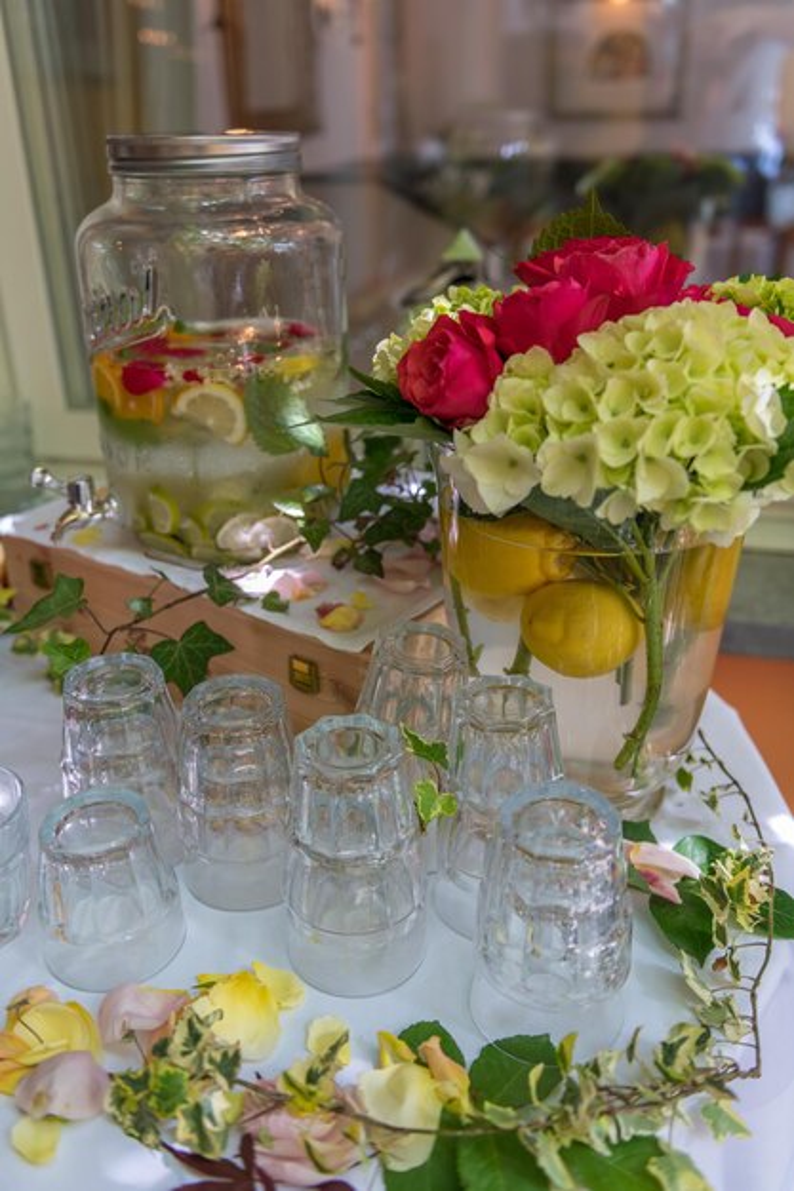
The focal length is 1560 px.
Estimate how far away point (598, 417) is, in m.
0.773
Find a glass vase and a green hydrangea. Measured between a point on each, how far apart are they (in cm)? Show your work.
Glass vase: at (593, 634), depth ≈ 87.3 cm
Green hydrangea: at (425, 322), depth ≈ 89.8 cm
Difference in the image plane ≈ 20.3 cm
Depth difference = 89.8 - 87.3 = 2.5 cm
Distance = sqrt(difference in the image plane^2 + depth difference^2) = sqrt(20.3^2 + 2.5^2) = 20.5 cm
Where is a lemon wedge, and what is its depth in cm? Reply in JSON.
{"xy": [214, 410], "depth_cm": 104.9}
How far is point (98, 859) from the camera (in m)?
0.808
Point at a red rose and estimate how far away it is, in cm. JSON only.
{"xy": [614, 271], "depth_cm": 82.3}
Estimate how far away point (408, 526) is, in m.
1.093
